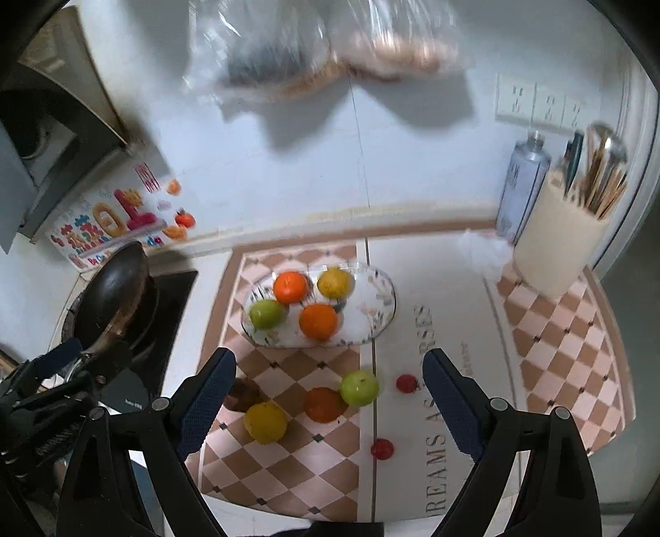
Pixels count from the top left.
Q1. In the image, which direction should the spray bottle at (x=522, y=182) be nudged to increase its distance from the yellow lemon, left or right?
Options: right | left
A1. right

Q2. Suppose a hand passes sideways just in front of the lens, blocking the yellow lemon later than the spray bottle at (x=522, y=182). From which side, left or right, did it enter?
Options: right | left
A2. right

